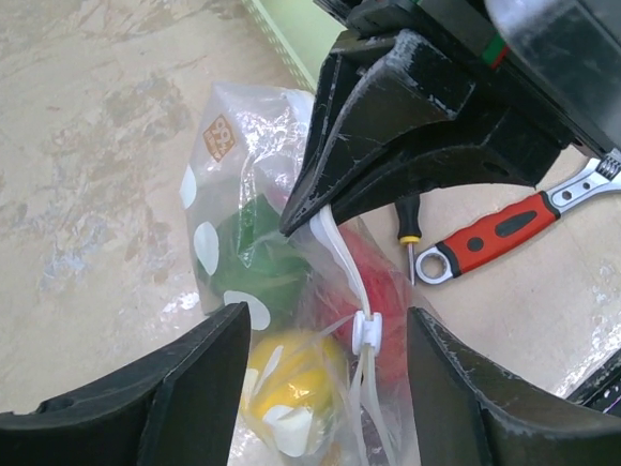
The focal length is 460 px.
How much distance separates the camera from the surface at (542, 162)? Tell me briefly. The surface at (542, 162) has a depth from the camera of 11.8 cm.
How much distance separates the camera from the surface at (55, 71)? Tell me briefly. The surface at (55, 71) has a depth from the camera of 50.8 cm.
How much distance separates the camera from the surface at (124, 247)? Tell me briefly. The surface at (124, 247) has a depth from the camera of 43.6 cm.
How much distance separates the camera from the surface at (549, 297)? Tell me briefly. The surface at (549, 297) has a depth from the camera of 37.6 cm.
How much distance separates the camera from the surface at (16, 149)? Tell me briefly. The surface at (16, 149) has a depth from the camera of 48.3 cm.
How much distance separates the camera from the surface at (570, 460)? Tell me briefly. The surface at (570, 460) has a depth from the camera of 4.3 cm.
